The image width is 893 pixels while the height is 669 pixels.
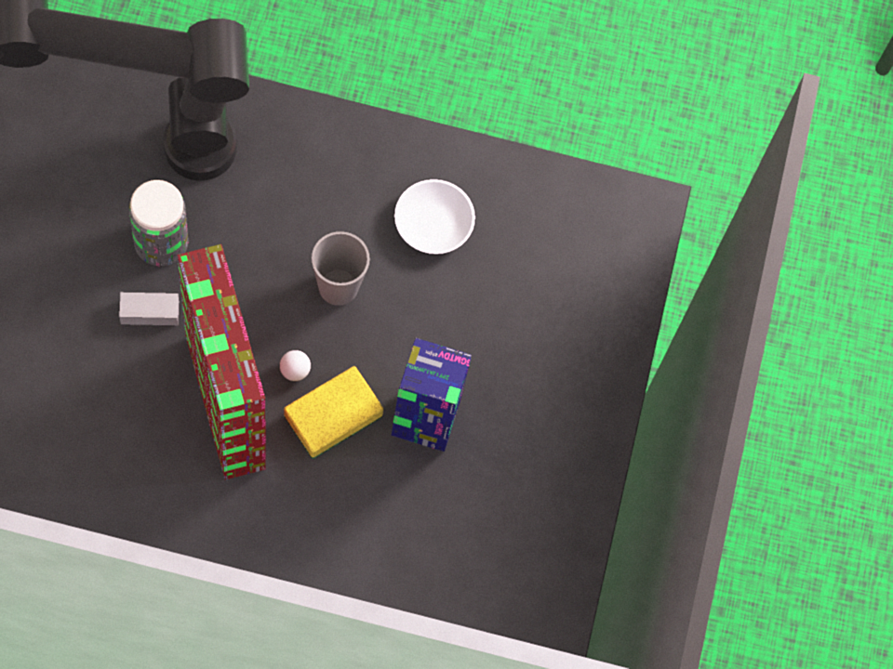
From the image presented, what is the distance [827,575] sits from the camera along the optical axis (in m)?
3.935

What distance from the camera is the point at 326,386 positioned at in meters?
2.951

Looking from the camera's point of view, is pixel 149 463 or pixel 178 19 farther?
pixel 178 19

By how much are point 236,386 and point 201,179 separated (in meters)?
0.491

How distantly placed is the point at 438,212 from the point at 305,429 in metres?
0.367

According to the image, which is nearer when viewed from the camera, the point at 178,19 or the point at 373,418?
the point at 373,418

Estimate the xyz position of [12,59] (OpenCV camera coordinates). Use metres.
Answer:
(-0.559, -0.354, 2.926)

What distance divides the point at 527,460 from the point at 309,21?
150.1 centimetres

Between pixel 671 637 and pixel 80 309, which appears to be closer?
pixel 671 637

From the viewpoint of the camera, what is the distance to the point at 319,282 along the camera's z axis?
2963mm

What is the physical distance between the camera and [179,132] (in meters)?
2.945

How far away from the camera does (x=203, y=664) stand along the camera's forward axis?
270.7 centimetres

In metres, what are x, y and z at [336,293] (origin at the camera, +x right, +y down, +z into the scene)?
(-0.144, -0.054, 2.964)

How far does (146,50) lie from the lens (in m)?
2.843

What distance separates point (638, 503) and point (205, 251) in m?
1.080

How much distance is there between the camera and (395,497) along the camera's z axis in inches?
115.84

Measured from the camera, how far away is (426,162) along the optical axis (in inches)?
122.27

